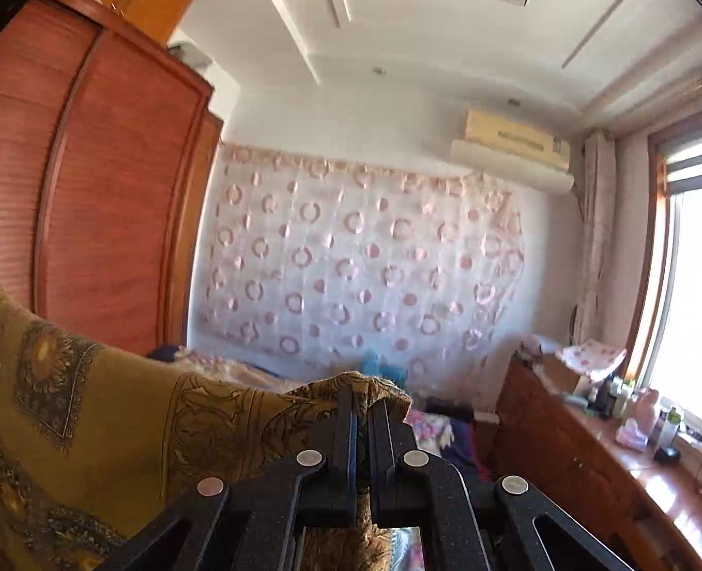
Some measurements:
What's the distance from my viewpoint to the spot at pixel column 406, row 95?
roughly 200.1 centimetres
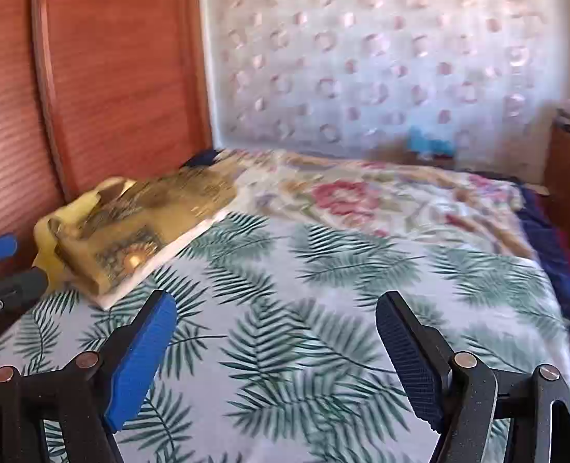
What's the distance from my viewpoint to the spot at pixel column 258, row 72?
roughly 201.9 centimetres
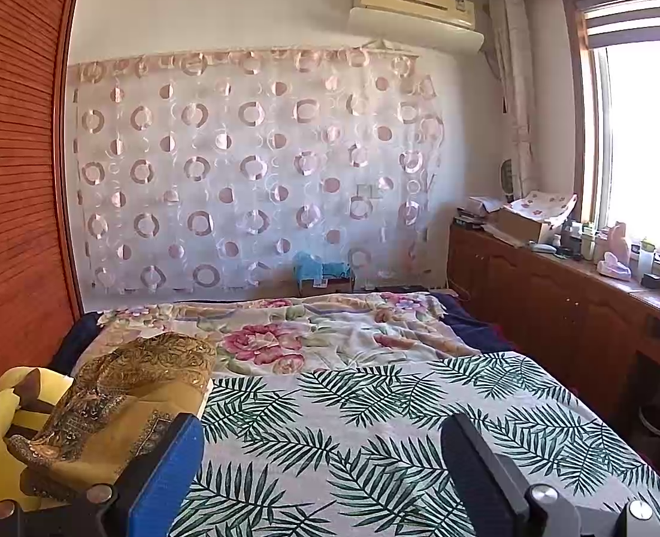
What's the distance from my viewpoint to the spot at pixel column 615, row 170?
roughly 151.8 centimetres
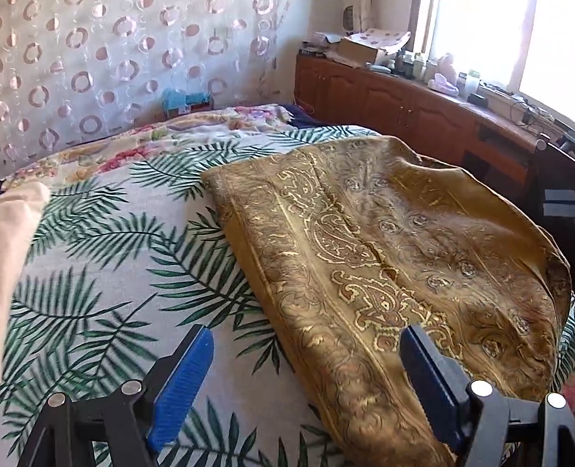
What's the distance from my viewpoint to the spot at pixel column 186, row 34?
roughly 147.2 centimetres
